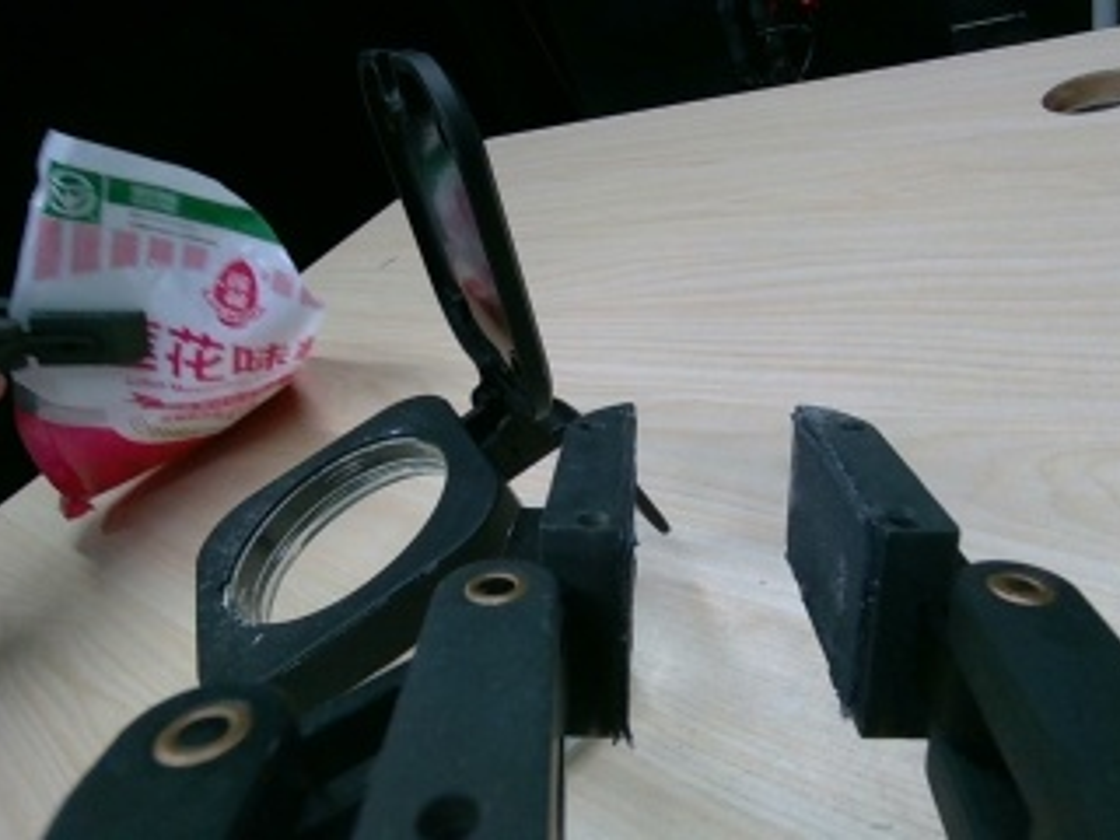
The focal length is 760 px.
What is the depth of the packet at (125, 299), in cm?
32.6
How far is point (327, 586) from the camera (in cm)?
29.8
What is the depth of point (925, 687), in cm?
7.8
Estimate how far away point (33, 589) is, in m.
0.382
